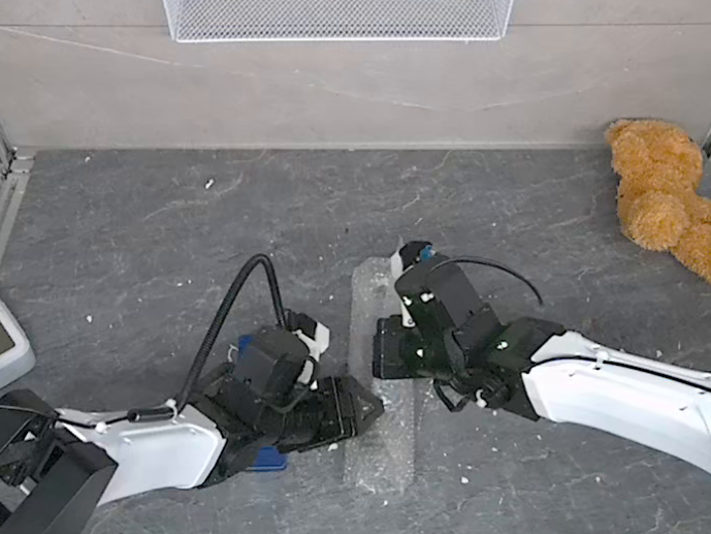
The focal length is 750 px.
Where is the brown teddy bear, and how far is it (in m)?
(657, 164), 1.103 m
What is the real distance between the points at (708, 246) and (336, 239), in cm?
51.1
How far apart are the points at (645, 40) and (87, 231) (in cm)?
88.0
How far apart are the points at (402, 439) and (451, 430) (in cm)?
9.4
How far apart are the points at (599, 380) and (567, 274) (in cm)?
52.5
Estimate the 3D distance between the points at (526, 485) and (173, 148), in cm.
74.9
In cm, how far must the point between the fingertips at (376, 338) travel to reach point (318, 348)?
7.9
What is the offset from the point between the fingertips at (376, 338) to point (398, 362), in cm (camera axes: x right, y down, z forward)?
1.7, 0.9, -10.0
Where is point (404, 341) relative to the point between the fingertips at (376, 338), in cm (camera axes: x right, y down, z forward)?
2.2, -1.4, -10.7
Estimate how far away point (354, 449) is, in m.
0.867
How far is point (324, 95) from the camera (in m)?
1.195
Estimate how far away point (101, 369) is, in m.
0.992
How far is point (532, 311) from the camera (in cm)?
104.7
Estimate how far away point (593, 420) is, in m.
0.594
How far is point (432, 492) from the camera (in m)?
0.880
